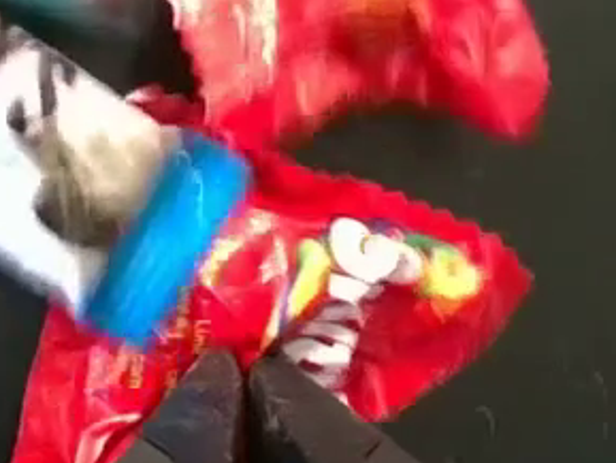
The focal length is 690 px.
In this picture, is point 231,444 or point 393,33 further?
point 393,33

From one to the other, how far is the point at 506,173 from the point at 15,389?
0.349 ft

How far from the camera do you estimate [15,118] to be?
0.297 feet

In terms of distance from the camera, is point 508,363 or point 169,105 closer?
point 169,105

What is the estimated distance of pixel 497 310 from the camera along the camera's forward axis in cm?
12.0

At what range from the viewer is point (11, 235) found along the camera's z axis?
90 mm

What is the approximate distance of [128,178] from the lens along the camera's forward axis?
96 mm

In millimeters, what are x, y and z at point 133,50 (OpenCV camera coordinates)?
(-29, -30, 113)

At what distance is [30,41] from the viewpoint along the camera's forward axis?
0.094m

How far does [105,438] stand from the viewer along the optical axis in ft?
0.302

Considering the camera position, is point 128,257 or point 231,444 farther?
point 128,257

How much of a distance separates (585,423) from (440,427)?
3.8 centimetres

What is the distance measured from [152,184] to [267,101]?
24 mm

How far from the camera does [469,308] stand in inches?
4.57

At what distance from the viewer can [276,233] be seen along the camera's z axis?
0.105 meters

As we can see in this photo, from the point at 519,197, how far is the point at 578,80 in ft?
0.112

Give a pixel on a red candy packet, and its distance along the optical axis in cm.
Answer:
[348, 312], 10.9 cm

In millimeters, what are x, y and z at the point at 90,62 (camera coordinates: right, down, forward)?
(-35, -27, 109)
